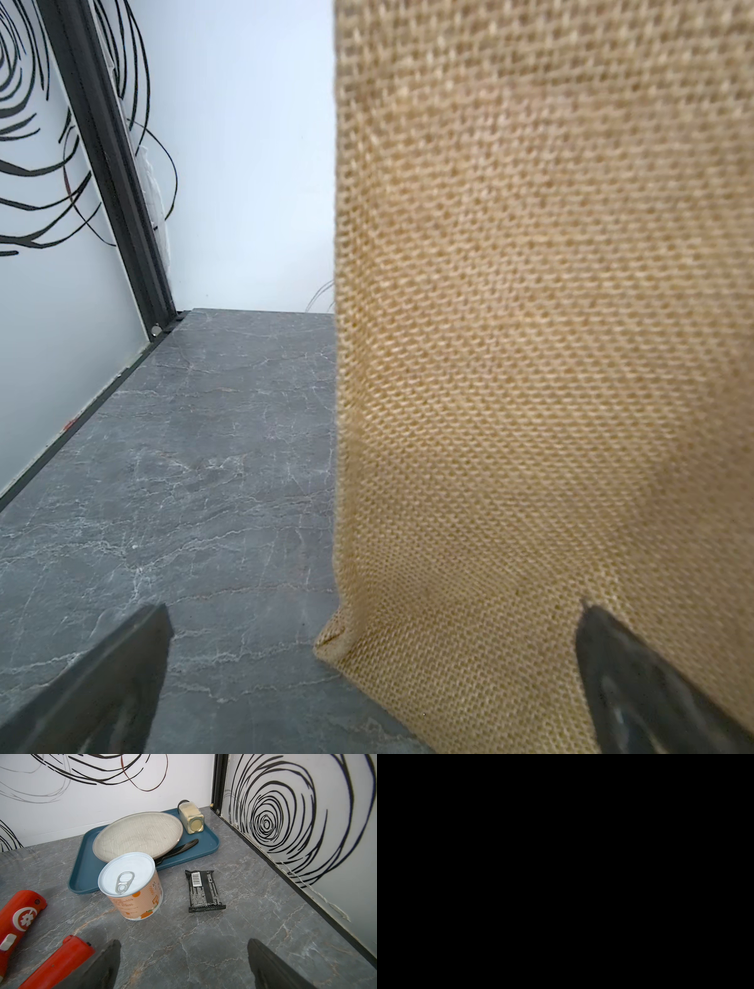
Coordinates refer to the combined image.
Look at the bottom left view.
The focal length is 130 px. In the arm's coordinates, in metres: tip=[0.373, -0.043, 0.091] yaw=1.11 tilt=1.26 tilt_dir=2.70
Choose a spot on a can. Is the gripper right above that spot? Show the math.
Can: at (133, 888)
Going straight down, the gripper lands at: (188, 972)
Offset right in the picture ≈ -0.066 m
Offset up in the picture ≈ 0.069 m
Picture right, in the arm's axes = (cos(yaw), sin(yaw)) = (cos(1.11), sin(1.11)) = (0.445, 0.896)
Picture up, in the arm's axes = (-sin(yaw), cos(yaw)) = (-0.896, 0.445)
Move = offset right · picture right + offset up · picture up = -0.066 · (0.445, 0.896) + 0.069 · (-0.896, 0.445) = (-0.091, -0.028) m
Target = tip + move = (0.373, -0.043) + (-0.091, -0.028) = (0.282, -0.071) m
Length of the move = √((-0.091)² + (-0.028)²) = 0.095 m
Lined up (within 0.02 m)? 0.095 ≥ 0.02, so no
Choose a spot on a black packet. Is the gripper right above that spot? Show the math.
Black packet: at (203, 891)
Going straight down, the gripper lands at: (188, 972)
Offset right in the picture ≈ 0.025 m
Offset up in the picture ≈ 0.095 m
Picture right, in the arm's axes = (cos(yaw), sin(yaw)) = (cos(1.11), sin(1.11)) = (0.445, 0.896)
Picture up, in the arm's axes = (-sin(yaw), cos(yaw)) = (-0.896, 0.445)
Move = offset right · picture right + offset up · picture up = 0.025 · (0.445, 0.896) + 0.095 · (-0.896, 0.445) = (-0.074, 0.065) m
Target = tip + move = (0.373, -0.043) + (-0.074, 0.065) = (0.299, 0.022) m
Length of the move = √((-0.074)² + 0.065²) = 0.098 m
Lined up (within 0.02 m)? 0.098 ≥ 0.02, so no
